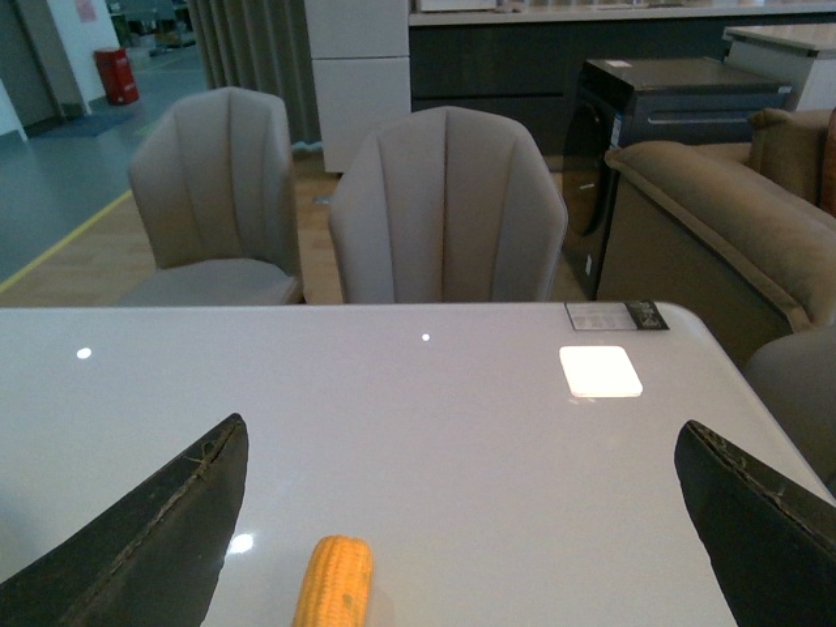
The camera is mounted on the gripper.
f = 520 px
Is the corn within a radius of 610mm around the gripper fingertips? Reply YES or NO.
Answer:
YES.
